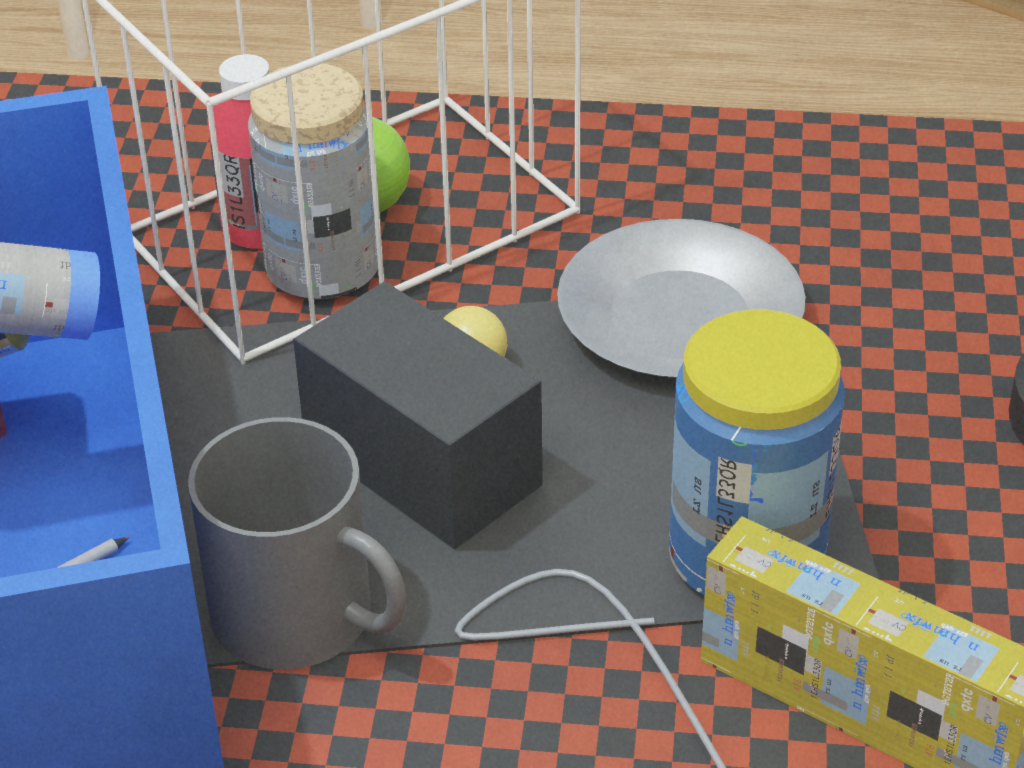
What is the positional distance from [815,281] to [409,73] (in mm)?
1494

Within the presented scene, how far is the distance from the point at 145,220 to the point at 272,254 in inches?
4.56

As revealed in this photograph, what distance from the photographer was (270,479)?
116.2 cm

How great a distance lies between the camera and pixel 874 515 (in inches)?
48.01

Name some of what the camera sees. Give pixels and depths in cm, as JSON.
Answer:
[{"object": "box", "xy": [424, 411], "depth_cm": 116.7}, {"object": "jar", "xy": [754, 434], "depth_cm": 108.1}]

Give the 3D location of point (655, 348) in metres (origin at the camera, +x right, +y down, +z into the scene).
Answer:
(0.086, -0.021, 1.316)

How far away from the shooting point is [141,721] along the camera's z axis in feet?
3.375

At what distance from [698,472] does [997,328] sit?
1.012ft

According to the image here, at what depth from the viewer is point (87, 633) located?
0.982 m

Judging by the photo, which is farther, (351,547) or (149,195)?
(149,195)

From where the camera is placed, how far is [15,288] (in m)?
1.123

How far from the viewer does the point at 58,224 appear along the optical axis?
4.212ft

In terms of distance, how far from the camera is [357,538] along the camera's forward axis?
109.0 centimetres

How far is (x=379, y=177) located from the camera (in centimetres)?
138.5

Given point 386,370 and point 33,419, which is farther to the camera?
point 33,419

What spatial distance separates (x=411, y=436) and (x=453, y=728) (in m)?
0.159

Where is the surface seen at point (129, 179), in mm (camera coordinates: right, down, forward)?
(-254, -136, 1462)

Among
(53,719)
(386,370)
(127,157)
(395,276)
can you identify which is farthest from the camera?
(127,157)
